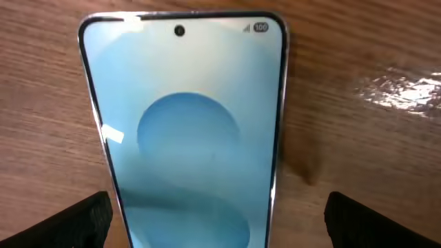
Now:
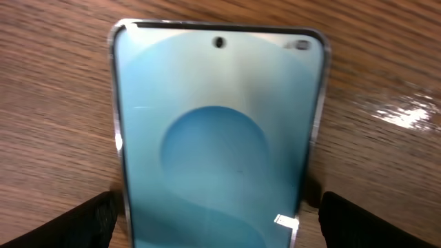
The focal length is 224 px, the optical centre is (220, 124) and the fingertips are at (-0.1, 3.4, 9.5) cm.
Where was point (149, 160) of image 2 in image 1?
[128, 145]
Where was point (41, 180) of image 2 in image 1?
[39, 168]
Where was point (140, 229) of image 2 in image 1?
[129, 208]
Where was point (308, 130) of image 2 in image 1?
[277, 111]
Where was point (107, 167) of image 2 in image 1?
[94, 154]
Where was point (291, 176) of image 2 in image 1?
[263, 153]
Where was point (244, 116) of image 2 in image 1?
[212, 100]
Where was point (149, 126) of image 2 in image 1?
[123, 115]
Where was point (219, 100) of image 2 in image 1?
[186, 87]
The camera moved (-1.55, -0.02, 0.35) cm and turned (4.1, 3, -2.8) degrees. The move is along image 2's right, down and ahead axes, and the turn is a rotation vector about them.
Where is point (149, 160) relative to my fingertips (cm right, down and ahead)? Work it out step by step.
Match in image 1: (128, 145)
Lens distortion: small
With the camera's turn undone = (128, 145) rotated by (-4.1, -3, 2.8) degrees = (112, 157)
Parallax in x = 112 - 149 = -37 px
Pixels from centre = 112 - 220 = -108 px
Depth = (focal length * move right - pixels from centre * move ahead) / parallax = (224 * (-1.55) - (-108) * 0.35) / (-37) = (-347.2 - (-37.8)) / (-37) = -309.4 / (-37) = 8.4 cm
Right of the camera = (x - centre x) * depth / focal length = (149 - 220) * 8.4 / 224 = -2.7 cm
Down from the camera = (y - centre y) * depth / focal length = (160 - 124) * 8.4 / 224 = 1.4 cm
From the fingertips = (right, down, depth) - fingertips = (-2.7, 1.4, 8.4) - (-0.1, 3.4, 9.5) = (-2.6, -2.0, -1.1) cm
If I closed now, would that point be between the fingertips? no
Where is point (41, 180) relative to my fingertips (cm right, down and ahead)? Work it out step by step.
Match in image 1: (39, 168)
Lens distortion: small
With the camera's turn undone = (39, 168) rotated by (-4.1, -3, 2.8) degrees = (13, 178)
Parallax in x = 13 - 41 = -28 px
Pixels from centre = 13 - 220 = -207 px
Depth = (focal length * move right - pixels from centre * move ahead) / parallax = (224 * (-1.55) - (-207) * 0.35) / (-28) = (-347.2 - (-72.45)) / (-28) = -274.75 / (-28) = 9.8 cm
Right of the camera ~ -8.0 cm
Down from the camera ~ 2.5 cm
From the fingertips = (right, down, depth) - fingertips = (-8.0, 2.5, 9.8) - (-0.1, 3.4, 9.5) = (-7.9, -0.9, 0.3) cm
If I closed now, would that point be between the fingertips? no
